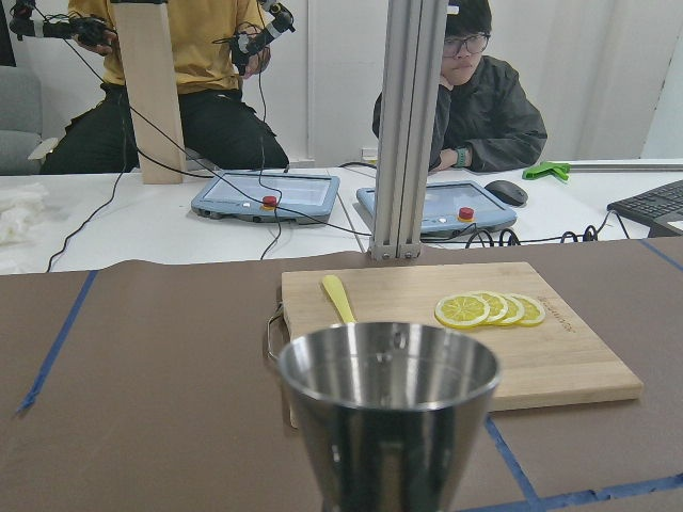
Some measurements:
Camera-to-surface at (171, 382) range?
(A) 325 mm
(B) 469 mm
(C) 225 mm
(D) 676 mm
(B) 469 mm
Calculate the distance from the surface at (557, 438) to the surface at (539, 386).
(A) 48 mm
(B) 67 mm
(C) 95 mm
(A) 48 mm
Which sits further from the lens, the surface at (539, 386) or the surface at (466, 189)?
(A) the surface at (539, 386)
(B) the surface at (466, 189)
(B) the surface at (466, 189)
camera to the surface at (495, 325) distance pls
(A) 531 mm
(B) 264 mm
(A) 531 mm
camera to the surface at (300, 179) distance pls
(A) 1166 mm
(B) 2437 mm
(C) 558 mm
(A) 1166 mm
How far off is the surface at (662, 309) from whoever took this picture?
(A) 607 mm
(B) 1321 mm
(A) 607 mm
